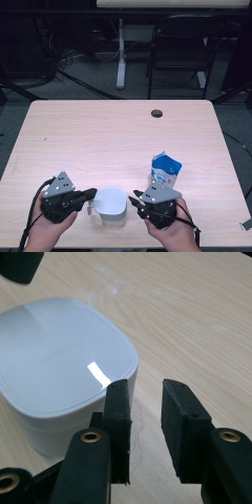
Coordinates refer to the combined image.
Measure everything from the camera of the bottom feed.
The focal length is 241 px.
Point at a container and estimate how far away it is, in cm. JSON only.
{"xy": [57, 368], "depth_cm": 12.2}
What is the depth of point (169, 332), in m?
0.326
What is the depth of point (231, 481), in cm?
5.7
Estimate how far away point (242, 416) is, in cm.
25.2
